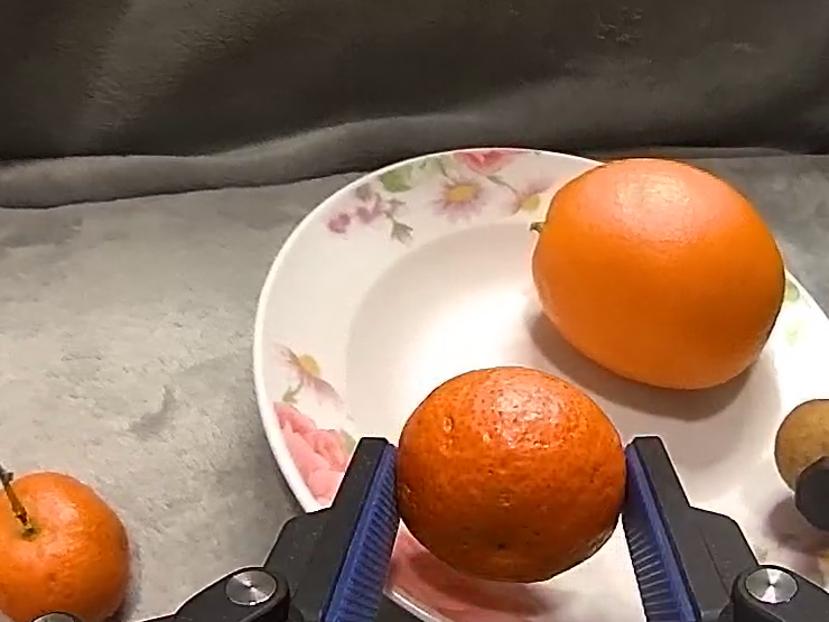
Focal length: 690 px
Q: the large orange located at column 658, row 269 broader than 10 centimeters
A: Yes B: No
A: B
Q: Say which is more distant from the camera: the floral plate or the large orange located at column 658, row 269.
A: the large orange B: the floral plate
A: B
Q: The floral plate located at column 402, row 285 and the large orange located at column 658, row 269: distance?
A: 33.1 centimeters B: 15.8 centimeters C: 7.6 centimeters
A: C
